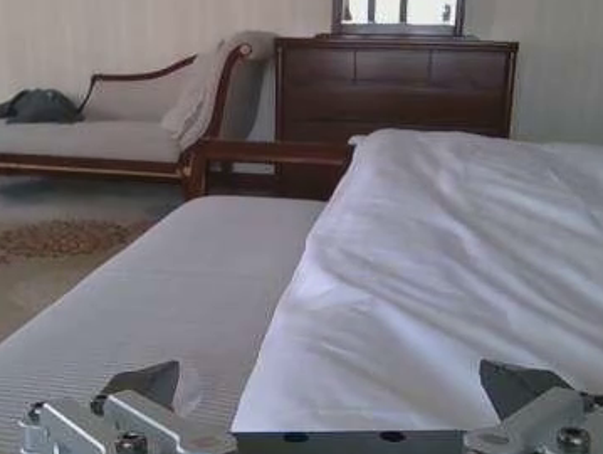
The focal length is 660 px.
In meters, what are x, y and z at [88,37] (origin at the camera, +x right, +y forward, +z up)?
(-1.228, 3.769, 1.086)

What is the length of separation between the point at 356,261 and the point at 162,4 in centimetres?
326.3

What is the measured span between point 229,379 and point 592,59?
10.468 feet

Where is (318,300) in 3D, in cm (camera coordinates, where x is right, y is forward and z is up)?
(1.6, 66.1, -7.3)

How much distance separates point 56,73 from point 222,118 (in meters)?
1.386

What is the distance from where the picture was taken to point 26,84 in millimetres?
3894

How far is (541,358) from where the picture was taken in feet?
1.764

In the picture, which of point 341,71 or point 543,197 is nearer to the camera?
point 543,197

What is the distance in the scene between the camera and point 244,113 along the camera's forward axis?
10.847 ft

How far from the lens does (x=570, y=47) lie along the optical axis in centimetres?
340.3

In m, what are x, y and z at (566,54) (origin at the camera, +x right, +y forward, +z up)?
(1.366, 3.413, 0.889)

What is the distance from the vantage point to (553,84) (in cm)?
346.1

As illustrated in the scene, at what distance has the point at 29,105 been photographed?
3.583 metres

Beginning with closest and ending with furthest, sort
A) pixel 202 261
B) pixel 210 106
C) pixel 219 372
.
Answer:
1. pixel 219 372
2. pixel 202 261
3. pixel 210 106

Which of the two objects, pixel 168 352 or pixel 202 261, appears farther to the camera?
pixel 202 261

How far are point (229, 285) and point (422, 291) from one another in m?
0.543

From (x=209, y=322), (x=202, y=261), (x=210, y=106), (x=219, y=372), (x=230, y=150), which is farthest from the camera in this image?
(x=210, y=106)

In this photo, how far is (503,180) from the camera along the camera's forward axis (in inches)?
46.48

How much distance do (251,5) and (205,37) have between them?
31.0 centimetres

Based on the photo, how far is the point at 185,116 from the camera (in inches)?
125.88

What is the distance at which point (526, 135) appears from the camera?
139.79 inches

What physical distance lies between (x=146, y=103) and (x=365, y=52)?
1.319 meters

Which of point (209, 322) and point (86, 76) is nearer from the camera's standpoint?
point (209, 322)
